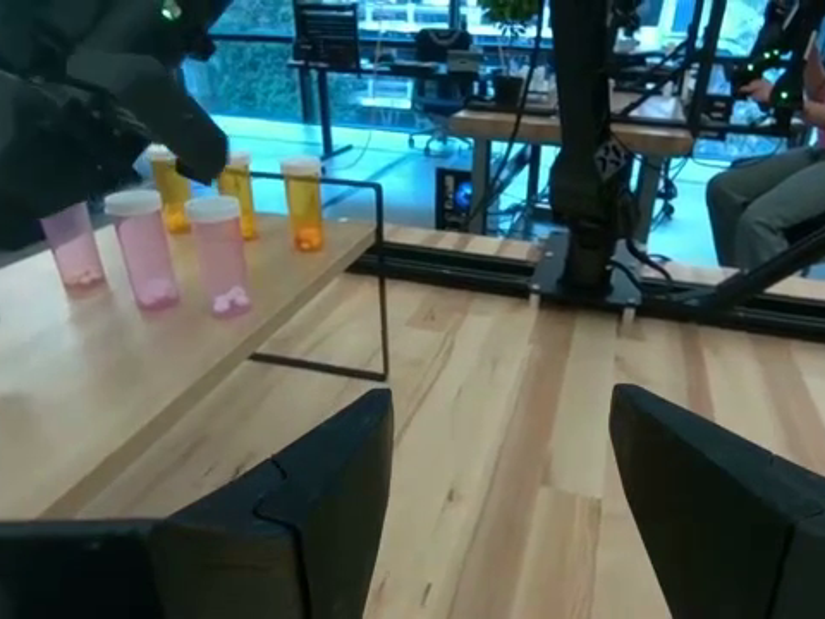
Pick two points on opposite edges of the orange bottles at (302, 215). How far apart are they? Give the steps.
Real span ≈ 6.3 cm
Edges: (301, 157), (303, 250)
Span in the image = √((303 - 301)² + (250 - 157)²) = 93 px
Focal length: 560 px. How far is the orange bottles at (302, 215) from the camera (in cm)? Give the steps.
Depth = focal length · real span / span in the image = 560 · 6.3 / 93 = 37.9 cm
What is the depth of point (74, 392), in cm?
23.9
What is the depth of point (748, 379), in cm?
52.8
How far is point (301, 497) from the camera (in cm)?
6.3
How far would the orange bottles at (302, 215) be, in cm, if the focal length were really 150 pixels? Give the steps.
Depth = focal length · real span / span in the image = 150 · 6.3 / 93 = 10.2 cm
